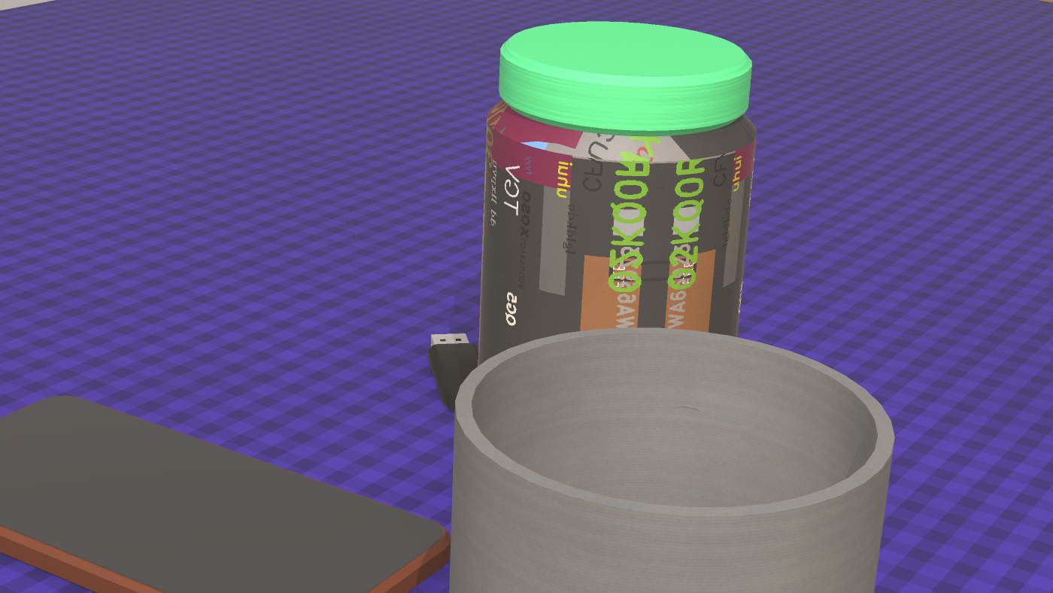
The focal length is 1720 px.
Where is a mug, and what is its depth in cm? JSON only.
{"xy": [667, 451], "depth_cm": 36.0}
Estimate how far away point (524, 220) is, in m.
0.437
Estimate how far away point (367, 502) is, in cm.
47.1
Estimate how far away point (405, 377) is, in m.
0.570
